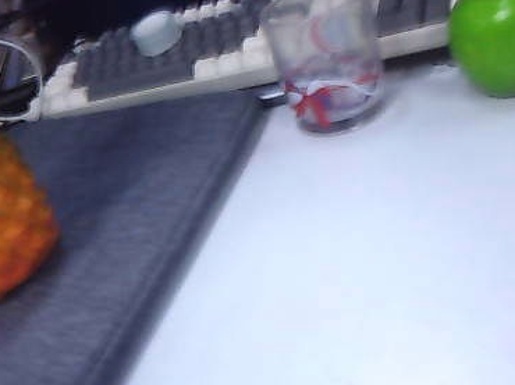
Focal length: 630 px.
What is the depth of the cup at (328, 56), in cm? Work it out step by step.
Real size ≈ 7.0 cm
Edges: (279, 73), (376, 41)
Apparent size = √((376 - 279)² + (73 - 41)²) = 102 px
Depth = focal length × real size / apparent size = 630 × 7.0 / 102 = 43.2 cm
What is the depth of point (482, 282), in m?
0.300
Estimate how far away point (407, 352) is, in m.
0.281
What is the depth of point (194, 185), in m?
0.423
